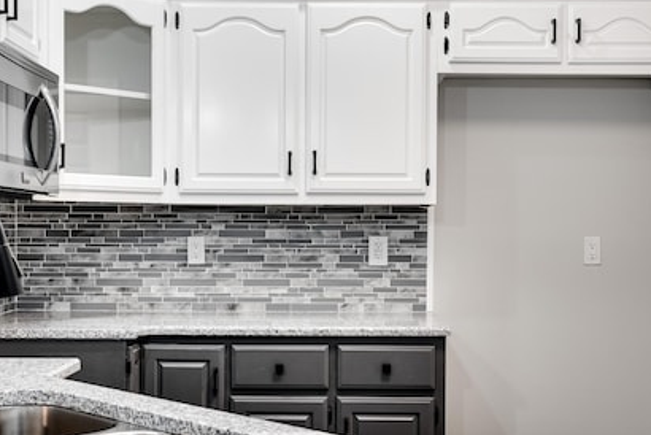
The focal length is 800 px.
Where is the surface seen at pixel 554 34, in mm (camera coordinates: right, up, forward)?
(870, 695, 3055)

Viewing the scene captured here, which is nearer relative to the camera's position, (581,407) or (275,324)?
(275,324)

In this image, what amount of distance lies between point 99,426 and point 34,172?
1.21m

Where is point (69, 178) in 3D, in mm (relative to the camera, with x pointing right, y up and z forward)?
(-914, 138, 2830)

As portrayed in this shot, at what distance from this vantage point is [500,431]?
3.26 meters

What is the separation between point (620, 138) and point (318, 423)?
1735 millimetres

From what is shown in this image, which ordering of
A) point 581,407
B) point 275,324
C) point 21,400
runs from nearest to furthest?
point 21,400
point 275,324
point 581,407

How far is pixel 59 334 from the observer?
2.58 m

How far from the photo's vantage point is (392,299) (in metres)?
3.28

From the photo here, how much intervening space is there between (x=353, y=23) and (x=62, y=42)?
105cm

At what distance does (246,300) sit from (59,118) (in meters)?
1.08

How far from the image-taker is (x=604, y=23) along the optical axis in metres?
3.05

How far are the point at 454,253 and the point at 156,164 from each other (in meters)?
1.26

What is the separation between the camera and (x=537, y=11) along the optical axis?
3.05 meters

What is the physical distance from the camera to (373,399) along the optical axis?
8.73 ft

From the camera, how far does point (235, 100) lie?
117 inches

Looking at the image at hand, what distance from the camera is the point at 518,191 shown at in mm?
3309

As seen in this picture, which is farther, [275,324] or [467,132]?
[467,132]

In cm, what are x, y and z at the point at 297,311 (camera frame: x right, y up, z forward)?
(-11, -39, 324)

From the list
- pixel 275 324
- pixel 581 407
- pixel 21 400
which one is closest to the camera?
pixel 21 400

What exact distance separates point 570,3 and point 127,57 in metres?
1.68

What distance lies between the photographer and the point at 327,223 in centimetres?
329
